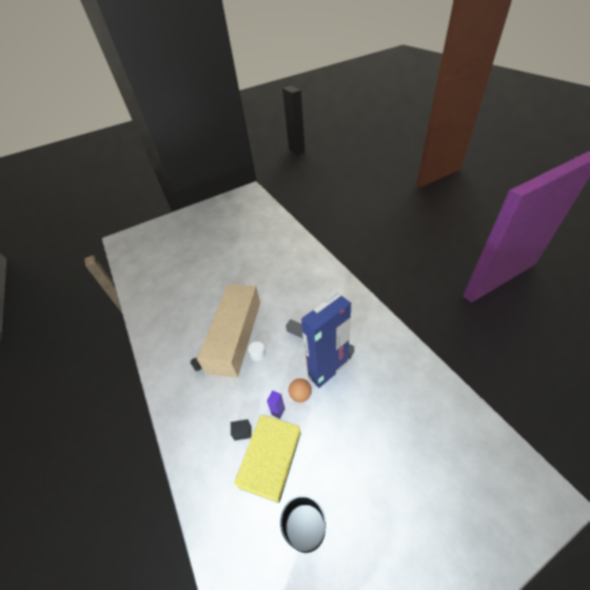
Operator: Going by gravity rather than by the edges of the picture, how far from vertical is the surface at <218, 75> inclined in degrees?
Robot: 0 deg
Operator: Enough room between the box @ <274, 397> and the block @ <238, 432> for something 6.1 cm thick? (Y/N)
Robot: N
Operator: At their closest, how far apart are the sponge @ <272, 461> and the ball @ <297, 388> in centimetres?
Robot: 4.1 cm
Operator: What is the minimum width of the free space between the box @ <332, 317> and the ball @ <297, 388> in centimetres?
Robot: 1.2 cm
